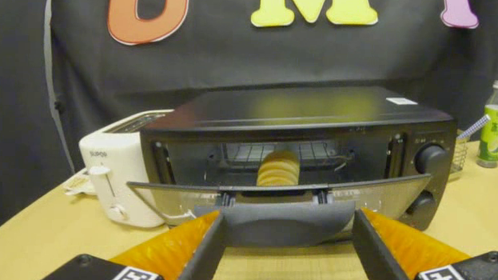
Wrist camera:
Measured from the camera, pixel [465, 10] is 49.0 centimetres away.
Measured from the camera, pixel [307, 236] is 14.3 centimetres away.
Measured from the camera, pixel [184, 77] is 65.4 centimetres away.
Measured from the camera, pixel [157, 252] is 10.3 centimetres away.
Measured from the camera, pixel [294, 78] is 62.2 centimetres away.
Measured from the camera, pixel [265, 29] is 60.7 centimetres away.
